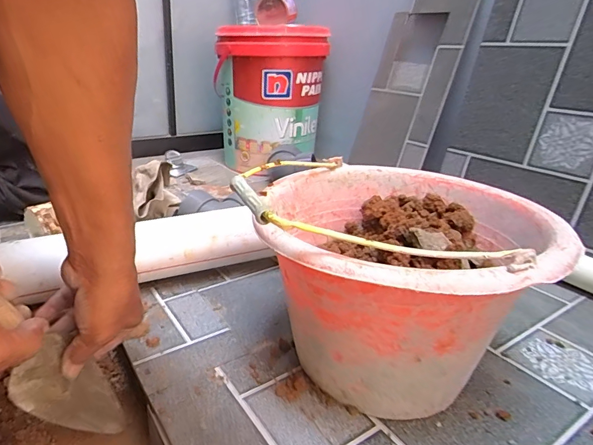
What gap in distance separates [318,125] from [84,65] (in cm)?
98.3

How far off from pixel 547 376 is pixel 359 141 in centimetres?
67.8

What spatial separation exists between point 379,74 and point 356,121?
0.123 m

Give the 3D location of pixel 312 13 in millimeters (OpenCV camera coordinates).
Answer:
(44, -628, 1217)

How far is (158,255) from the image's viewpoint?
554 mm

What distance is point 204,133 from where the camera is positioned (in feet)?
4.138

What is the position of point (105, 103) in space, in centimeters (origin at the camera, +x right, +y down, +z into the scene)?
(-13.9, -8.6, 27.8)

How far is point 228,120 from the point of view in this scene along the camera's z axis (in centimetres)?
109.7

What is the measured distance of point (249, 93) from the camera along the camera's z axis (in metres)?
1.016

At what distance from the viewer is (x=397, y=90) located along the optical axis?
3.113 feet

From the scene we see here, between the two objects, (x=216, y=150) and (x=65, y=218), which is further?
(x=216, y=150)

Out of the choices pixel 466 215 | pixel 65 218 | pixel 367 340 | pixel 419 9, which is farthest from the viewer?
pixel 419 9

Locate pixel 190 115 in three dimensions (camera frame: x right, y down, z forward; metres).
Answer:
(-0.348, -0.350, 1.281)

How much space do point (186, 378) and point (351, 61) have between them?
3.068 ft

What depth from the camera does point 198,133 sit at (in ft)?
4.162

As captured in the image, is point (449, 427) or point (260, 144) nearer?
point (449, 427)

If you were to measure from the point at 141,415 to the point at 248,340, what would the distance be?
0.159 metres

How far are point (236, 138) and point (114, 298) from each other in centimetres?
79.5

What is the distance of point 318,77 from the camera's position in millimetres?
1086

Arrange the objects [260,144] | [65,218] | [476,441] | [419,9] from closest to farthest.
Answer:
[65,218]
[476,441]
[419,9]
[260,144]

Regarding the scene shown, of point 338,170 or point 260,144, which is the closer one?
point 338,170

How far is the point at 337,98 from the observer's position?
3.750ft

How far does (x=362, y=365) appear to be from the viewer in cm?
38.1
